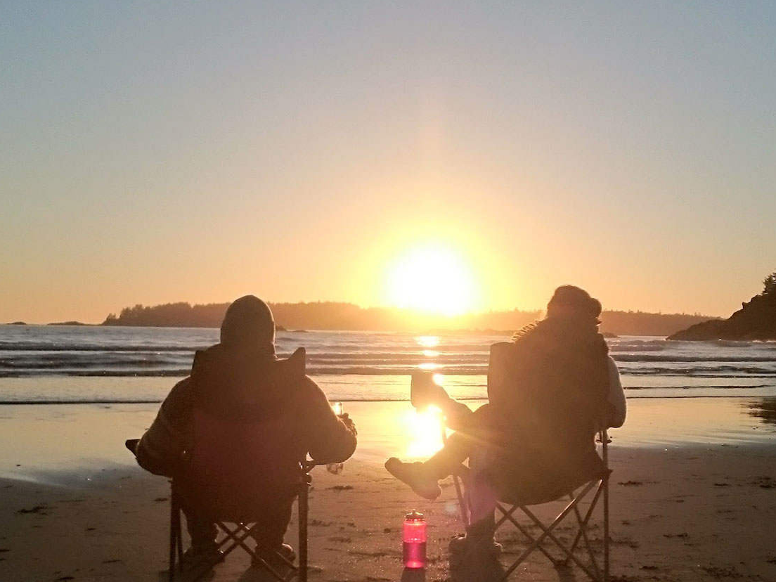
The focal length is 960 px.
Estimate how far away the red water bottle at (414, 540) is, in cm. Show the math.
Edge pixels: (414, 511), (414, 568)
Physical span ≈ 33.8 cm
Apparent span = 568 - 511 = 57 px
Depth = focal length · physical span / apparent span = 960 · 33.8 / 57 = 569.3 cm
